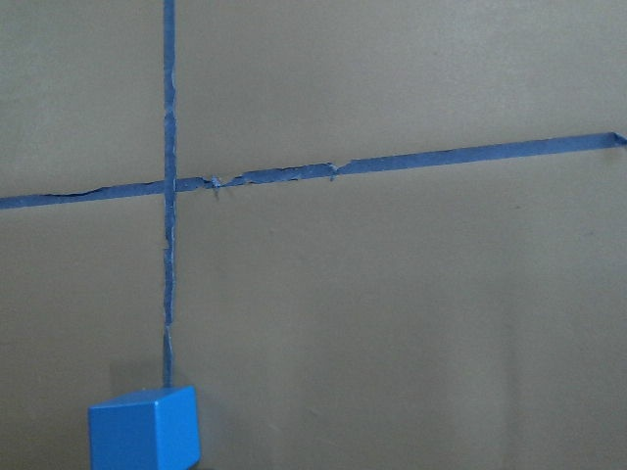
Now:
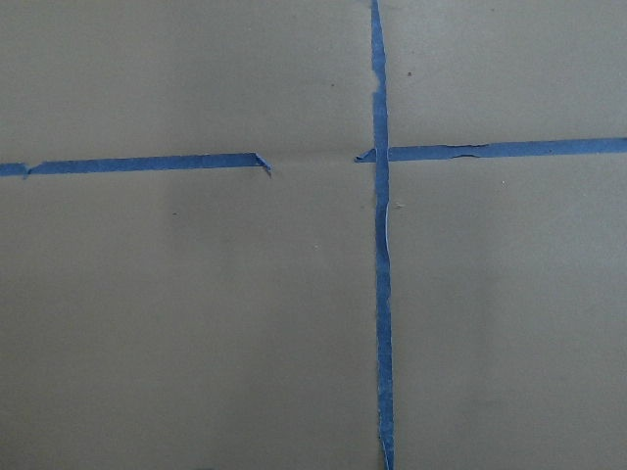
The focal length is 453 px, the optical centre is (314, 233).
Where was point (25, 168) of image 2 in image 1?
[333, 169]
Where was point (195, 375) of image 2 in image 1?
[567, 394]
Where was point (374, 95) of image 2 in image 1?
out of view
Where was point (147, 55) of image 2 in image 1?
[464, 36]
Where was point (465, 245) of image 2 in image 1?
out of view
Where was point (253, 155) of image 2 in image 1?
[611, 134]
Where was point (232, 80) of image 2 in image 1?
[573, 54]
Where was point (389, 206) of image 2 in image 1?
out of view
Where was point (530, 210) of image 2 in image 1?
out of view
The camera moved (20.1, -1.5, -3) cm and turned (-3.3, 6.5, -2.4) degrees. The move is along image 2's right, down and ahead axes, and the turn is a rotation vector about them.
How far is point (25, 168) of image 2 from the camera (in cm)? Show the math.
Same point in image 1: (333, 169)
Lens distortion: small
Corrected for the turn = (333, 169) rotated by (3.3, -6.5, 2.4) degrees = (285, 142)
Shift in x = 285 - 25 = 260 px
Pixels from centre = 285 - 314 = -29 px
Depth = (focal length × move right - pixels from centre × move ahead) / shift = (453 × 20.1 - (-29) × (-3)) / 260 = (9105.3 - 87) / 260 = 9018.3 / 260 = 34.7 cm
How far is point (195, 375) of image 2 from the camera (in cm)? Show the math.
Same point in image 1: (567, 394)
Lens distortion: small
Corrected for the turn = (567, 394) rotated by (3.3, -6.5, 2.4) degrees = (494, 366)
Shift in x = 494 - 195 = 299 px
Pixels from centre = 494 - 314 = 180 px
Depth = (focal length × move right - pixels from centre × move ahead) / shift = (453 × 20.1 - 180 × (-3)) / 299 = (9105.3 - (-540)) / 299 = 9645.3 / 299 = 32.3 cm
